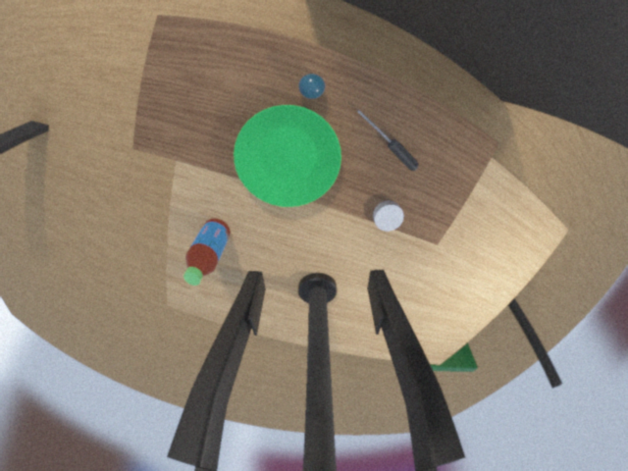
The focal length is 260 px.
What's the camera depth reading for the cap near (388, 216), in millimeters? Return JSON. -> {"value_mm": 472}
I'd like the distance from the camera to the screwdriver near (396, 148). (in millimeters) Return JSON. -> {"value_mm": 397}
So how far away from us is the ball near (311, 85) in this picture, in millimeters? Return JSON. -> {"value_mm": 326}
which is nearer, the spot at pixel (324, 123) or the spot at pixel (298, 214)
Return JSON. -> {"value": "spot at pixel (324, 123)"}
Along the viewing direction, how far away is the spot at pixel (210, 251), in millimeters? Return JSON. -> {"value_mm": 419}
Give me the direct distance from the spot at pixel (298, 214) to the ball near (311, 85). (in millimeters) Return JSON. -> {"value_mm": 240}
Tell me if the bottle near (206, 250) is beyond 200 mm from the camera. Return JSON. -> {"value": true}
